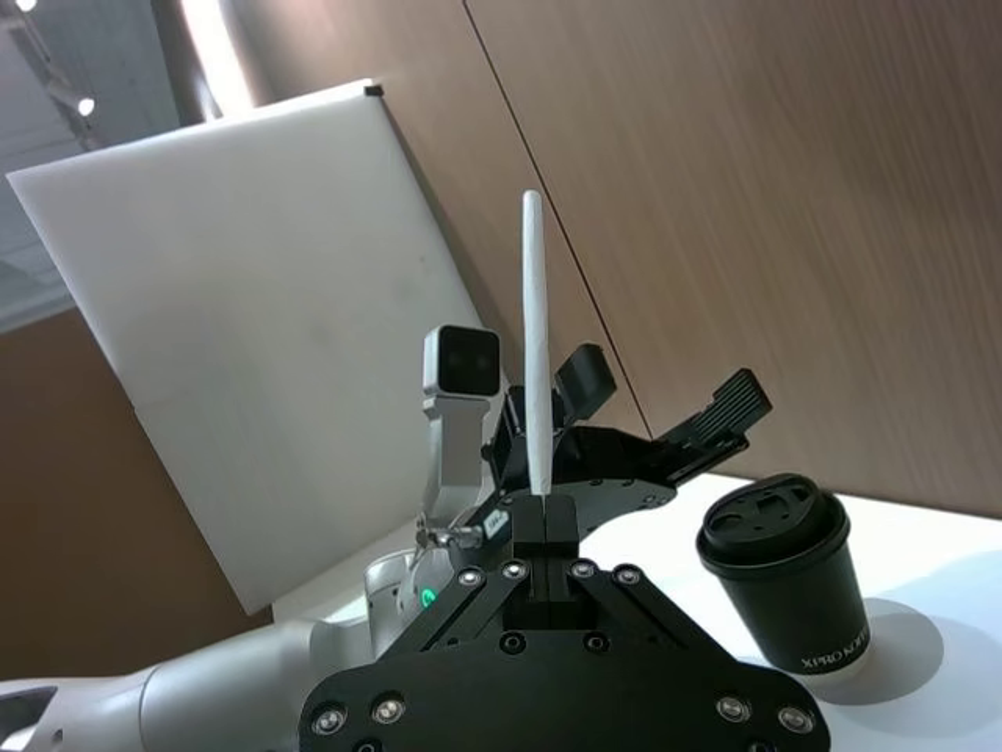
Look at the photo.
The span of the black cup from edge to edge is 7.2 centimeters.
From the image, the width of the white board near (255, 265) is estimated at 52.6 centimeters.
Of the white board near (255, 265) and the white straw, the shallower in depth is the white straw.
